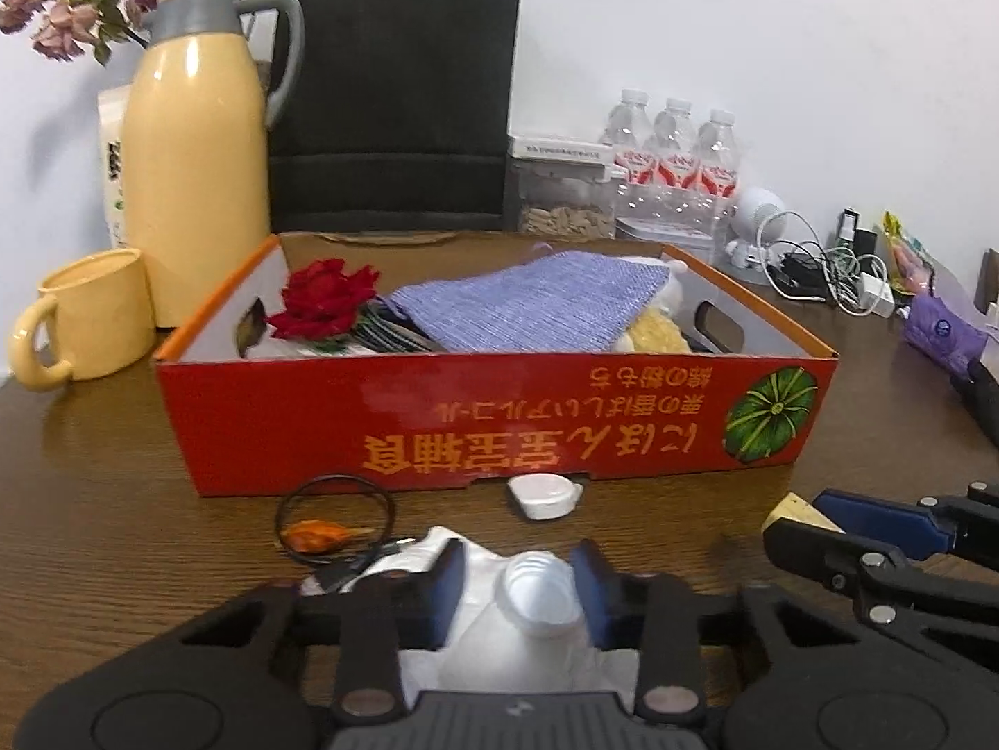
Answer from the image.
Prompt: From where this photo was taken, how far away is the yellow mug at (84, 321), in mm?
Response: 267

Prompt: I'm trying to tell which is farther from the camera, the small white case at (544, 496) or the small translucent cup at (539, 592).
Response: small white case

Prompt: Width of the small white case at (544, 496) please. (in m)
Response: 0.031

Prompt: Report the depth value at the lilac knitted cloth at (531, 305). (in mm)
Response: 256

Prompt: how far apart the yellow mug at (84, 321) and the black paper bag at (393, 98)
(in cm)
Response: 35.4

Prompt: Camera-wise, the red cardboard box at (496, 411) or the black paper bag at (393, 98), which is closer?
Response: red cardboard box

